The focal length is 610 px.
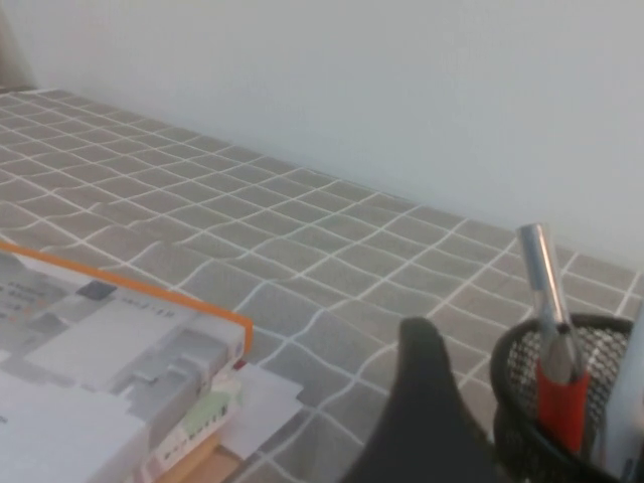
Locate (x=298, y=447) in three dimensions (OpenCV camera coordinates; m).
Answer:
(-0.007, 0.092, 0.280)

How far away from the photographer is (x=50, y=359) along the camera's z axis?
25.3cm

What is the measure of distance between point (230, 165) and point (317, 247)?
199 millimetres

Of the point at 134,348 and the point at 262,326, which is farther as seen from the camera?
the point at 262,326

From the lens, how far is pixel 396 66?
549mm

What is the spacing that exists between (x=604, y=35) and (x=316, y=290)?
279 mm

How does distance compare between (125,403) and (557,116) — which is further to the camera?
(557,116)

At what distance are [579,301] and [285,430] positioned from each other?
0.26m

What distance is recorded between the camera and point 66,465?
20.4 centimetres

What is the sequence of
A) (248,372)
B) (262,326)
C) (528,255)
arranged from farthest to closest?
1. (262,326)
2. (248,372)
3. (528,255)

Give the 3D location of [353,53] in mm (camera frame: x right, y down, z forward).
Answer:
(37, -181, 567)

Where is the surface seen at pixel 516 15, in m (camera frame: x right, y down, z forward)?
(0.156, -0.179, 0.470)

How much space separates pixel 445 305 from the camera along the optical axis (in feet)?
1.35

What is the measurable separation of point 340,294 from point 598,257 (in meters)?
0.24

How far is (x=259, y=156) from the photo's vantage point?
663 mm

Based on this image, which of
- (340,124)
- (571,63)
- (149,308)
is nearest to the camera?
(149,308)

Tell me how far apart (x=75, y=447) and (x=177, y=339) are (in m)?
0.07

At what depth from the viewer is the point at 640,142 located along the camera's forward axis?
18.22 inches

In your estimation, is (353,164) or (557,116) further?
(353,164)

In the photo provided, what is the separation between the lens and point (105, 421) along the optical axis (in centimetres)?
22.5

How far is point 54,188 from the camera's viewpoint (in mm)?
527

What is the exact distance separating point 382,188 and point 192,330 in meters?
0.36

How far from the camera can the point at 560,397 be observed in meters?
0.20
